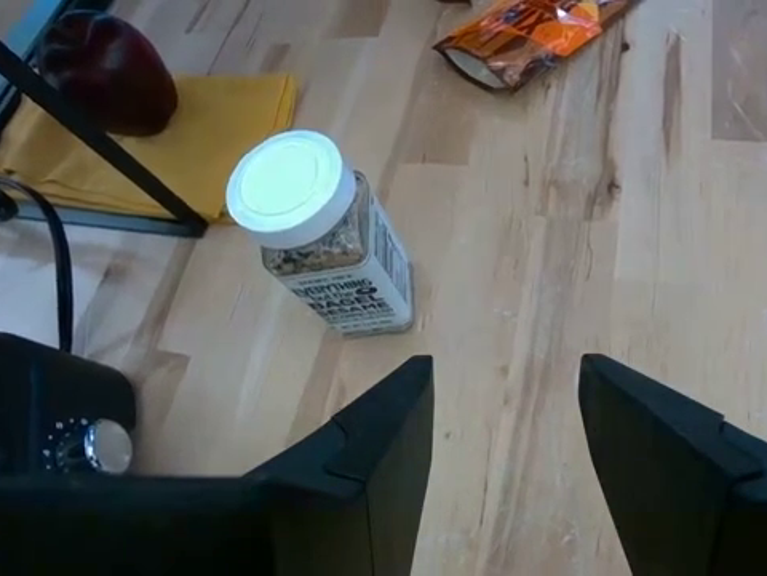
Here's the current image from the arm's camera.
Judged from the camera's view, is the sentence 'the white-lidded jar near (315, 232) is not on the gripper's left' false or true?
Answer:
false
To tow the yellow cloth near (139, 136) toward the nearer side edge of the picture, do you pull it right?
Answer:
no
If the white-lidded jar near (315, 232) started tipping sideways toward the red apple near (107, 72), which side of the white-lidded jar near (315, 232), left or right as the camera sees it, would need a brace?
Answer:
left
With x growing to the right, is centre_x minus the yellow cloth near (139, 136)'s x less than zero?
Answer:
no
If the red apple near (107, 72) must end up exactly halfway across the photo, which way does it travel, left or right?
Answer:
right
